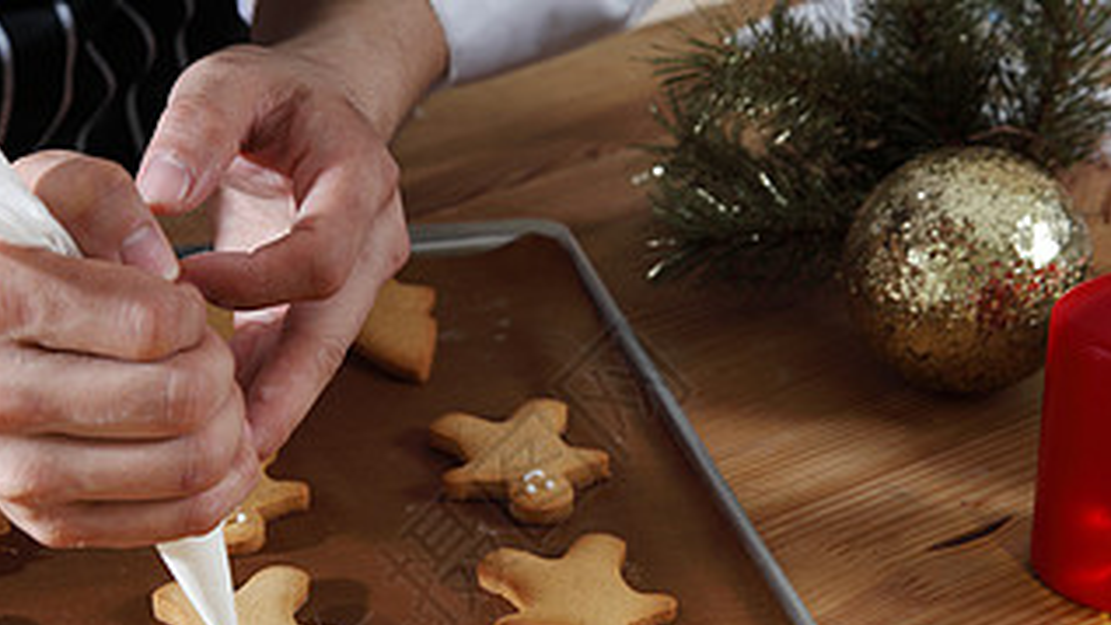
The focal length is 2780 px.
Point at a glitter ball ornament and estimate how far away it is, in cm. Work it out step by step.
Position in the image: (962, 267)
Endpoints: (899, 371), (1028, 162)
Size in pixels = √((1028 - 899)² + (371 - 162)²) = 246 px
Real size ≈ 8.0 cm
Distance = focal length × real size / size in pixels = 2780 × 8.0 / 246 = 90.4 cm
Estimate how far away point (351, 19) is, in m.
0.998
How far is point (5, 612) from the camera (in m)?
0.862
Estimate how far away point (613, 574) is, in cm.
86.1
